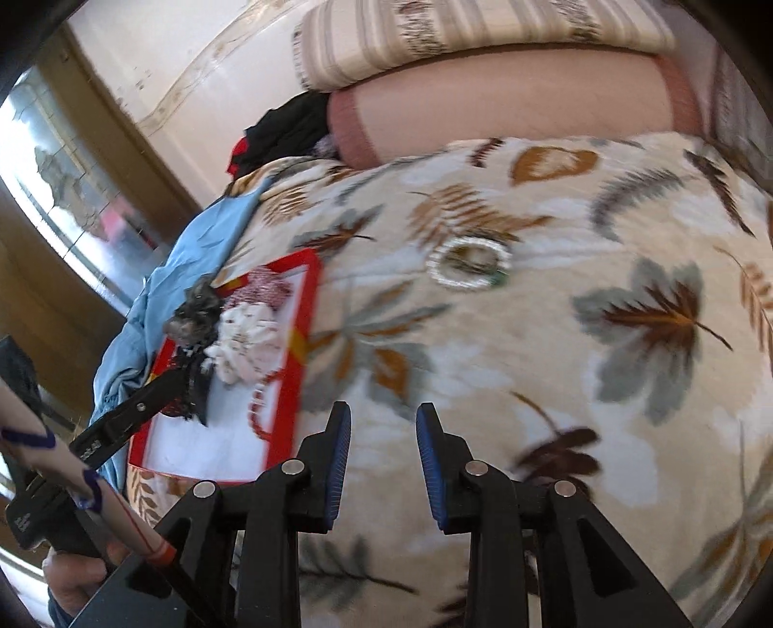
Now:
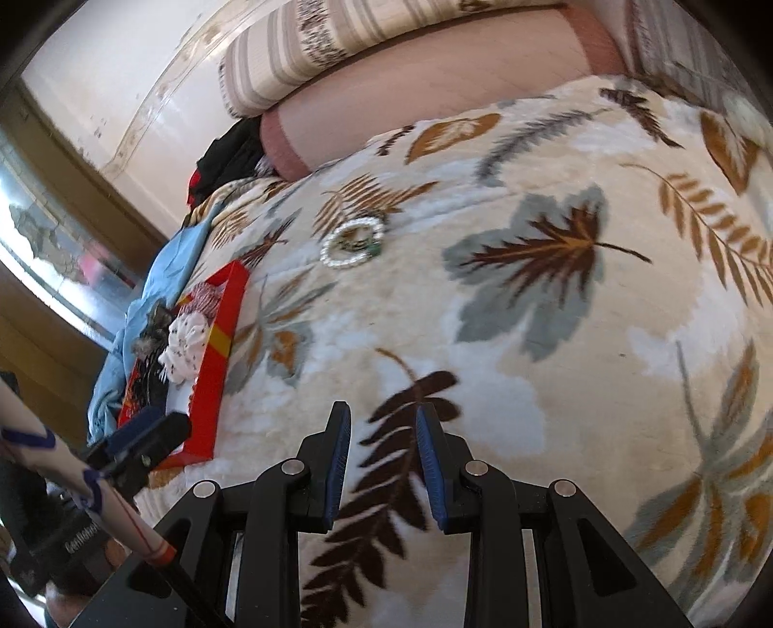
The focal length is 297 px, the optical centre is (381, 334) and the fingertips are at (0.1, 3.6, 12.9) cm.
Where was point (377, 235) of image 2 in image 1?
[503, 264]
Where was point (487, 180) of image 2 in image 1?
[602, 230]
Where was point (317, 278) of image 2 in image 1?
[426, 295]
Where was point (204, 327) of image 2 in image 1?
[274, 325]
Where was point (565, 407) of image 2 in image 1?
[672, 467]
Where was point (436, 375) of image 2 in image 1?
[580, 431]
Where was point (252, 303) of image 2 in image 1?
[333, 305]
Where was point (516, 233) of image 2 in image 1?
[635, 297]
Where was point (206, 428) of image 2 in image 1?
[280, 447]
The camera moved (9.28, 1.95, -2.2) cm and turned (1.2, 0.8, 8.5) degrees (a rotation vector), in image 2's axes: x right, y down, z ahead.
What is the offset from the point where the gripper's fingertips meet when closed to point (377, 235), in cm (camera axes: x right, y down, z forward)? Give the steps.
Match in image 1: (503, 264)
Lens distortion: too large to triangulate
Depth ≈ 25.6 cm
Right of the camera ≈ -0.4 cm
Down from the camera ≈ -8.8 cm
Offset = (right, down, depth) - fingertips = (-0.4, -8.8, 25.6) - (0.1, 3.6, 12.9) = (-0.5, -12.4, 12.7) cm
Between the fingers? no
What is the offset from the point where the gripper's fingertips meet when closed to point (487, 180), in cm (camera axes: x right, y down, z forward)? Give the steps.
Match in image 1: (602, 230)
Lens distortion: too large to triangulate
Depth ≈ 24.0 cm
Right of the camera ≈ 10.0 cm
Down from the camera ≈ -14.5 cm
Offset = (right, down, depth) - fingertips = (10.0, -14.5, 24.0) - (0.1, 3.6, 12.9) = (9.9, -18.1, 11.1) cm
Between the fingers? no
